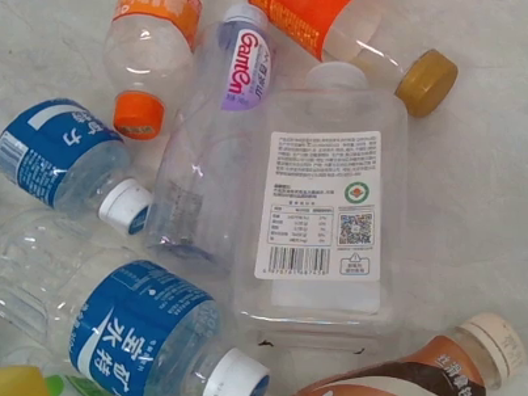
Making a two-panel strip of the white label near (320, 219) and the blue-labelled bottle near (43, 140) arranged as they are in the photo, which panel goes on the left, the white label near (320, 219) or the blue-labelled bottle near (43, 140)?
the blue-labelled bottle
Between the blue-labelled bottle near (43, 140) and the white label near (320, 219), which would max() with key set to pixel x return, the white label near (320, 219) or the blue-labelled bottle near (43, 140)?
the white label
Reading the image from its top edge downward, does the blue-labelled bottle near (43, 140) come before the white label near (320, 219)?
yes
